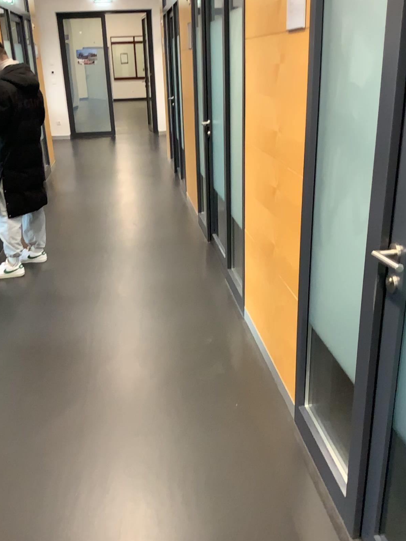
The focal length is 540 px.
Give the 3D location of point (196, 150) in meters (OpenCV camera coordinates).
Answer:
(-0.06, -1.06, 4.83)

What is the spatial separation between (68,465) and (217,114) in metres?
2.81

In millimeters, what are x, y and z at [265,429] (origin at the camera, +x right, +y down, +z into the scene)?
(269, 682, 2325)

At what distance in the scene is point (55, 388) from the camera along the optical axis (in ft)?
8.74

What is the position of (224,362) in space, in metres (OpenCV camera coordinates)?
(0.11, 0.48, 2.84)

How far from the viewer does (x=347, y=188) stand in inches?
66.2

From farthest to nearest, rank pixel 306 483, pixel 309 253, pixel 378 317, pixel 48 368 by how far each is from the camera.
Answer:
1. pixel 48 368
2. pixel 309 253
3. pixel 306 483
4. pixel 378 317

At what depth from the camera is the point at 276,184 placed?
2.39m

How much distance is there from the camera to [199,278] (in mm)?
3958

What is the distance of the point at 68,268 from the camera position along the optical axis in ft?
13.9

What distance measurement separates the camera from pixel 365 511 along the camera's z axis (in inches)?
67.2

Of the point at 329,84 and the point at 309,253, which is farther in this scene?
the point at 309,253

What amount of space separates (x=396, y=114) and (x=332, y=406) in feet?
4.22

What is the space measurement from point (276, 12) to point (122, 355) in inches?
71.9

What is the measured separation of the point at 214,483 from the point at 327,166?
1.24m

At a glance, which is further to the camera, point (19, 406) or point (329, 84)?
point (19, 406)

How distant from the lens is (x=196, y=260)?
14.1 feet

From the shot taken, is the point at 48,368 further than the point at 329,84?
Yes

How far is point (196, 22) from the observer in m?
4.44

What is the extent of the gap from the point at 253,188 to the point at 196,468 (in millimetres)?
1410

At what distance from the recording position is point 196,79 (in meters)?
4.60

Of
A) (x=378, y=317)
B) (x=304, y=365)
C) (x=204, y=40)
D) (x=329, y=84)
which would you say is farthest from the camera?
(x=204, y=40)

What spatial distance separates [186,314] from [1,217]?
1.72 meters
